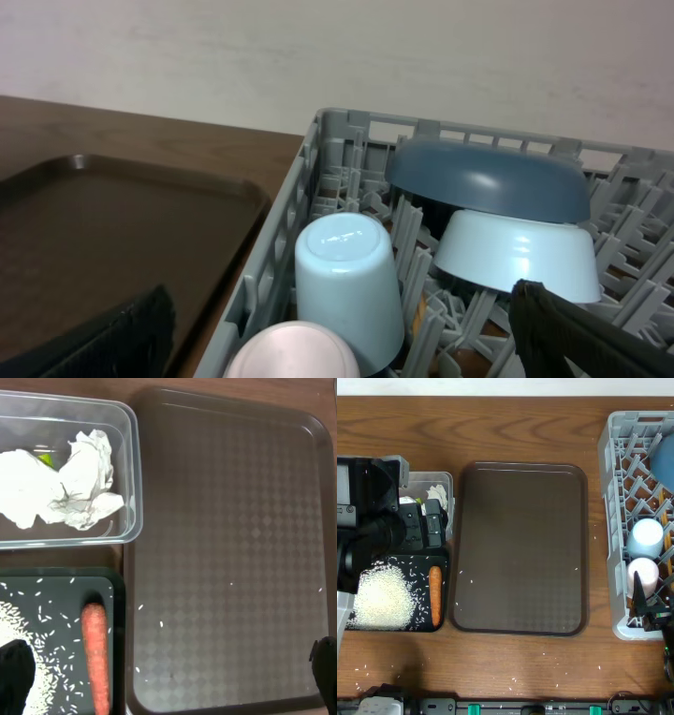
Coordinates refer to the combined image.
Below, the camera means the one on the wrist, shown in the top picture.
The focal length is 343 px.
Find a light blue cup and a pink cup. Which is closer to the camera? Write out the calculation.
Light blue cup: at (348, 274), depth ≈ 17.6 cm
Pink cup: at (289, 352), depth ≈ 14.2 cm
Compare the depths: 14.2 < 17.6
Closer: pink cup
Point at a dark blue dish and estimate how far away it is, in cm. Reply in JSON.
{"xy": [485, 179], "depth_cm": 27.7}
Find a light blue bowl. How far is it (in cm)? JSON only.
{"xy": [517, 252], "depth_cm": 22.9}
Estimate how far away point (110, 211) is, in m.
0.38
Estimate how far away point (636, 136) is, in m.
0.54
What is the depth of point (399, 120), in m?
0.45
